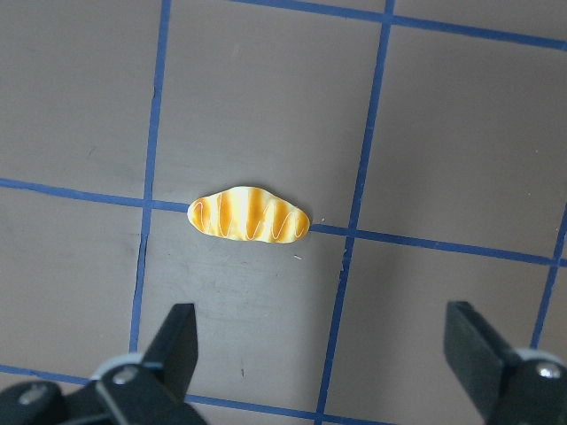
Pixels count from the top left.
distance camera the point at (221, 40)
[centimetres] 43.6 cm
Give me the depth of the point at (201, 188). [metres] 0.461 m
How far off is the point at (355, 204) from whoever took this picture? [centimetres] 46.0 cm
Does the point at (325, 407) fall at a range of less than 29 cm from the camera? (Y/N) N
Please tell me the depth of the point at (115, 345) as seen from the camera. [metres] 0.495 m
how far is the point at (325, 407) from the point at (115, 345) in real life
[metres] 0.263 m
